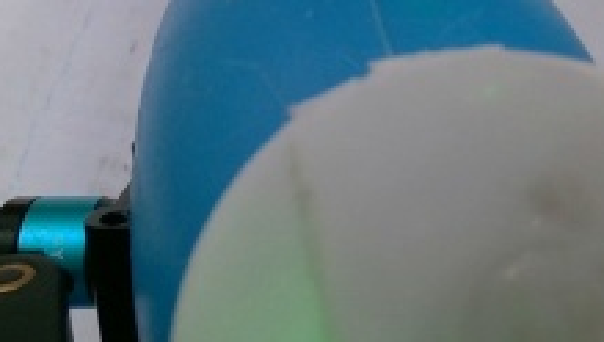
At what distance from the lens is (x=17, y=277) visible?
8.4 centimetres

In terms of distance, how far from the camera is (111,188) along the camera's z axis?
27.3 cm

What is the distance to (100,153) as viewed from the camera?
10.81 inches

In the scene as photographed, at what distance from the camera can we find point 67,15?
279 mm

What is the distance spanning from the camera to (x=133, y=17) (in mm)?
279

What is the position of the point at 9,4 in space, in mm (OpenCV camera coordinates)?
(-138, -79, 280)

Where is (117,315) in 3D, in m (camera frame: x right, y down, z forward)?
(-0.030, 0.023, 0.097)

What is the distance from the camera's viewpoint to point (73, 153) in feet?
0.901

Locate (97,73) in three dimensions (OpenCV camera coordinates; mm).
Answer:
(-95, -46, 277)

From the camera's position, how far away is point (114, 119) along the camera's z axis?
27.6 centimetres

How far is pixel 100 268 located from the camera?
96 millimetres

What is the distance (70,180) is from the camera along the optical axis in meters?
0.274
